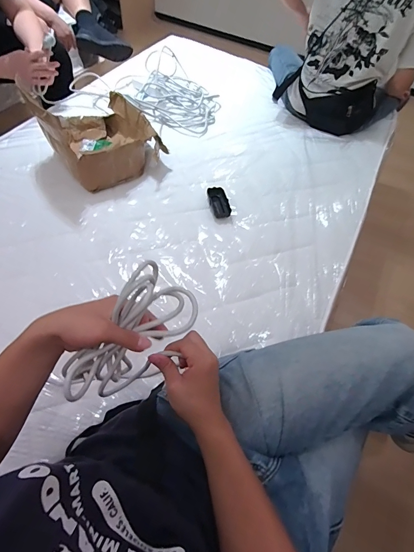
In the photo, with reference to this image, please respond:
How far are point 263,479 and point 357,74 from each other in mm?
1257

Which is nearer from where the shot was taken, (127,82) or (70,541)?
(70,541)

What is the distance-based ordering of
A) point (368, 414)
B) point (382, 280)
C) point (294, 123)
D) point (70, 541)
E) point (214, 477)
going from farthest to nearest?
point (382, 280)
point (294, 123)
point (368, 414)
point (214, 477)
point (70, 541)

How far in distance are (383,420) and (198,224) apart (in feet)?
2.007

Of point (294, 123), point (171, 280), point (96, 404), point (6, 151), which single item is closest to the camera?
point (96, 404)

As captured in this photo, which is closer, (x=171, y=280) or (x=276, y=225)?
(x=171, y=280)

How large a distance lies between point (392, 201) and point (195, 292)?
1614 millimetres

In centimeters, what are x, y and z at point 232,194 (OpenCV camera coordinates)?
(7.7, -24.6, 93.9)

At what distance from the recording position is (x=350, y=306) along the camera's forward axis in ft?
4.640

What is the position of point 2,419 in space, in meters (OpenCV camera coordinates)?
(-0.242, 0.169, 0.368)

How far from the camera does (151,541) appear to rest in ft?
1.098

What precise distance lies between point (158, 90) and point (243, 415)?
118.3 centimetres

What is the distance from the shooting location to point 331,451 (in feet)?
1.598

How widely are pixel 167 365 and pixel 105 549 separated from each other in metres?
0.202

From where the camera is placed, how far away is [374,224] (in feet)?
5.782

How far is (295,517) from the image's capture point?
1.391 feet

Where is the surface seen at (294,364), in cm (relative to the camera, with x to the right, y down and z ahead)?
(13.0, 13.2, 46.6)

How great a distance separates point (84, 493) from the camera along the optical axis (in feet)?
1.028

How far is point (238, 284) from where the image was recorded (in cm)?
76.9

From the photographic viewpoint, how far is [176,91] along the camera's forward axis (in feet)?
3.964

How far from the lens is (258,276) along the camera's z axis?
78.7 centimetres

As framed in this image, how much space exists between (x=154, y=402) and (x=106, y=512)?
0.187m

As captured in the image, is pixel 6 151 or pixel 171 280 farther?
pixel 6 151
